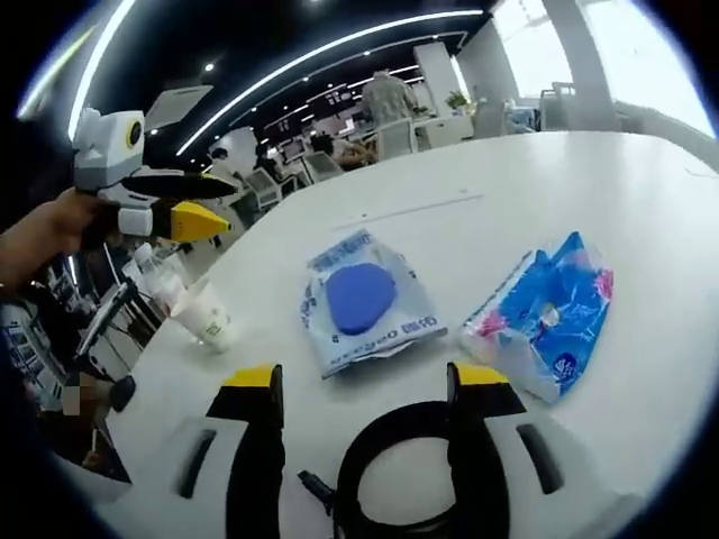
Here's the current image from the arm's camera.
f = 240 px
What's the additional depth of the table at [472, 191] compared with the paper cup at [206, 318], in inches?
5.9 inches

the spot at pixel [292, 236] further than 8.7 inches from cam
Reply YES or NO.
YES

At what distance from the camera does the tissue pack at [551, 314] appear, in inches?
4.9 inches

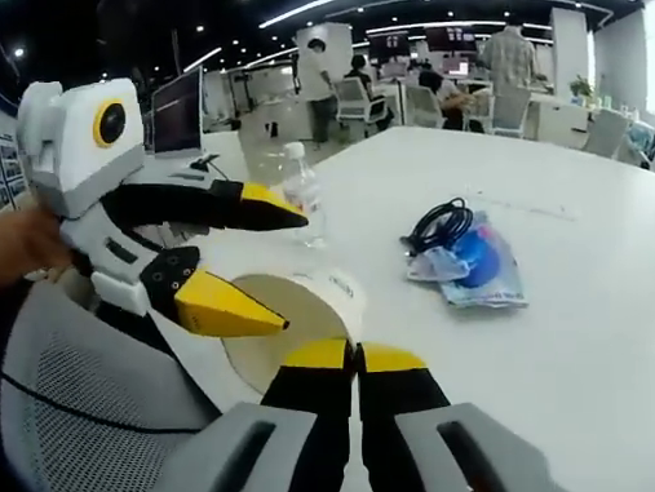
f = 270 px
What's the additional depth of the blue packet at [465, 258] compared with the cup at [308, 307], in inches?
8.0 inches

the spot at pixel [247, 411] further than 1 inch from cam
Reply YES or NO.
YES

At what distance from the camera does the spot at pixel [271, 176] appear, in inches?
120.7 inches

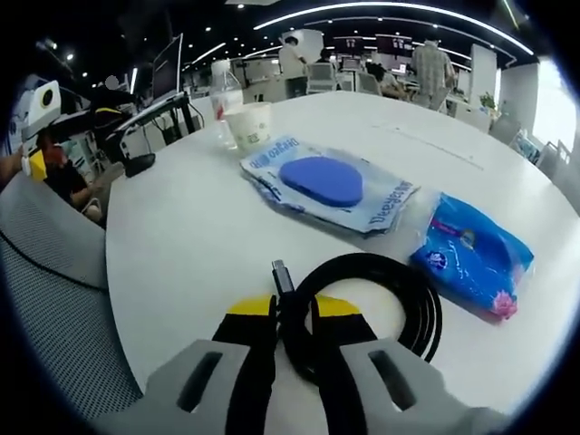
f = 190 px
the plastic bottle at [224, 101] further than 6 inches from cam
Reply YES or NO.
YES

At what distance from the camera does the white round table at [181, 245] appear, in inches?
7.0 inches

